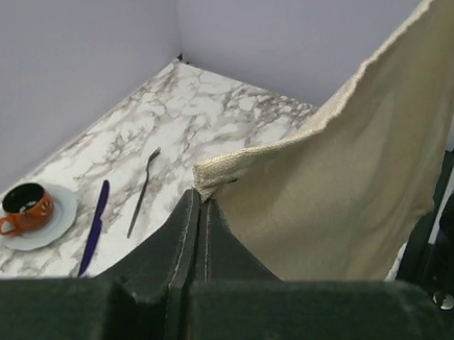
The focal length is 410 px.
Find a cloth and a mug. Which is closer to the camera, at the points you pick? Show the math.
Cloth: pixel (313, 213), depth ≈ 19.5 cm
Mug: pixel (27, 204), depth ≈ 74.9 cm
Compare the depths: 19.5 < 74.9
Answer: cloth
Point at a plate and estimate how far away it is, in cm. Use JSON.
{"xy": [34, 239], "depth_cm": 72.0}
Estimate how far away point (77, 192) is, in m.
0.813
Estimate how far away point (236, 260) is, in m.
0.086
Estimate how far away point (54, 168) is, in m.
0.863
